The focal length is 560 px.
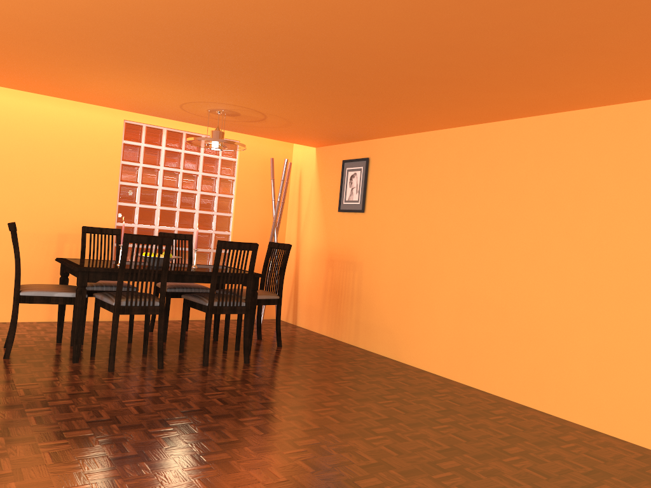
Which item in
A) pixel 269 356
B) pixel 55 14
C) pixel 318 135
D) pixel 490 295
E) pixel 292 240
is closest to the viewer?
pixel 55 14

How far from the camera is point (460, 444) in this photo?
256cm

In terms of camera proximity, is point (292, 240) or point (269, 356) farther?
point (292, 240)

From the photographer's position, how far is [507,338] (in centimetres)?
344

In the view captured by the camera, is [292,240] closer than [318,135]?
No

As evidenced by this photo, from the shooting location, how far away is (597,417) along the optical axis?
2.94m

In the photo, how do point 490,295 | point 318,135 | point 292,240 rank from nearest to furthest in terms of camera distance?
point 490,295
point 318,135
point 292,240

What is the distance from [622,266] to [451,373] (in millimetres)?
1357

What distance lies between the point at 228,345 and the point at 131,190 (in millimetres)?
1673

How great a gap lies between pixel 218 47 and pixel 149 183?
2.58m

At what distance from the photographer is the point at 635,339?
9.23 ft

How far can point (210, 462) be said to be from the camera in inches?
83.3

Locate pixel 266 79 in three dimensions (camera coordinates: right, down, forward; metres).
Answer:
(-0.33, -0.90, 3.10)

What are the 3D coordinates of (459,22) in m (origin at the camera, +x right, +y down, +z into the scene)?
(0.49, -0.81, 2.07)

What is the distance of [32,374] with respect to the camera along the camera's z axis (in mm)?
3048

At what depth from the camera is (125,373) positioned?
10.6 feet

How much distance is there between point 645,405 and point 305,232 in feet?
10.9

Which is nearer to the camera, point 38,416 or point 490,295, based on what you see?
point 38,416

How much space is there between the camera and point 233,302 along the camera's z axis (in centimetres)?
368

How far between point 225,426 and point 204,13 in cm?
175

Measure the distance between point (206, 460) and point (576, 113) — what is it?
2.62 meters

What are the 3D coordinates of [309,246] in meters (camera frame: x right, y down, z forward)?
(-0.15, 0.02, 5.33)

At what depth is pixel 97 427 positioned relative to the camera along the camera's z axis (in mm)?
2372
